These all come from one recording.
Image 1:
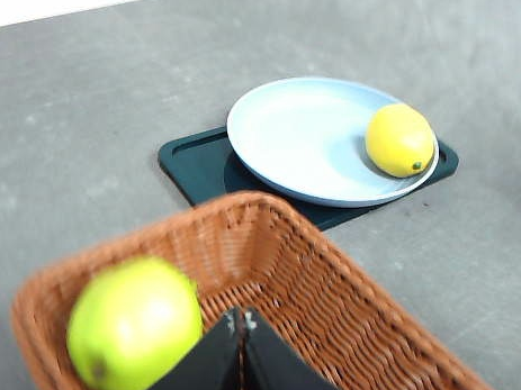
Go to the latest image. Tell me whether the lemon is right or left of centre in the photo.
Right
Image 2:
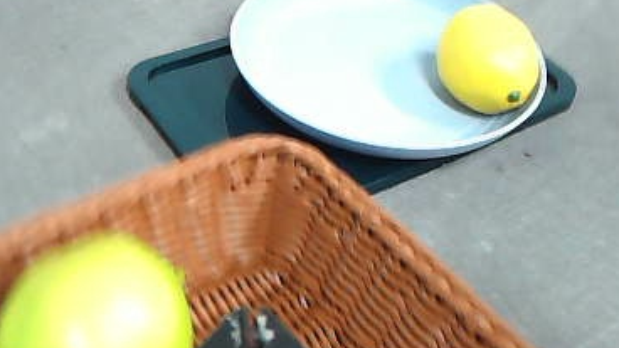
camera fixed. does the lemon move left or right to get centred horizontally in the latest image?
Left
